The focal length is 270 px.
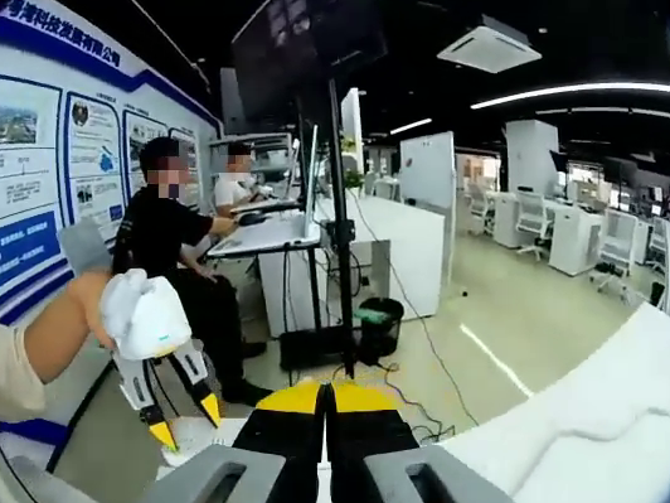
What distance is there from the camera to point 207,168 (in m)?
4.188

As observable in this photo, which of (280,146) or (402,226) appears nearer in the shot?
(402,226)

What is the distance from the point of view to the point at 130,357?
15.5 centimetres

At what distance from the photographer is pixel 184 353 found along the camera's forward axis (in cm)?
23.4

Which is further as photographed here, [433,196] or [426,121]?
[426,121]

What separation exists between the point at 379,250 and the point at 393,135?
3.702m

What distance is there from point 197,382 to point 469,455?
1.021 feet

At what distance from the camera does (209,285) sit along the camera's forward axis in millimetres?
1179

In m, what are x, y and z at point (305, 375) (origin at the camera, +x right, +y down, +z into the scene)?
(-0.157, 0.670, 1.329)

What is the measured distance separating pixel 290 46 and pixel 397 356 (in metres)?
1.542

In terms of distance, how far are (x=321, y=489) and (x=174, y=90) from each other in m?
3.880

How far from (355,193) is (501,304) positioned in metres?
1.803

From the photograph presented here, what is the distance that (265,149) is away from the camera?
4.136 meters

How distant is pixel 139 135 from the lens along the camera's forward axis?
1816mm

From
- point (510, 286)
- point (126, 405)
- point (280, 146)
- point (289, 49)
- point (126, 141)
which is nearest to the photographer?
point (289, 49)

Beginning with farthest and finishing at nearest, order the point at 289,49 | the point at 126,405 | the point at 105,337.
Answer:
1. the point at 126,405
2. the point at 289,49
3. the point at 105,337

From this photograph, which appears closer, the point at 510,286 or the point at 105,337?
the point at 105,337

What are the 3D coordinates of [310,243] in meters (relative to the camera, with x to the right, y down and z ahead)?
(-0.054, -0.017, 0.582)

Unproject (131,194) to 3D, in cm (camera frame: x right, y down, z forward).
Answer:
(-174.8, -51.5, 176.8)

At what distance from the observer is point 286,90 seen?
60.8cm

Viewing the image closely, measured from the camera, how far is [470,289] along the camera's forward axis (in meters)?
2.184

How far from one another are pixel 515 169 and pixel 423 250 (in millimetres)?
4620

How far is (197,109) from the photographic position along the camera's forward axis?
136.24 inches
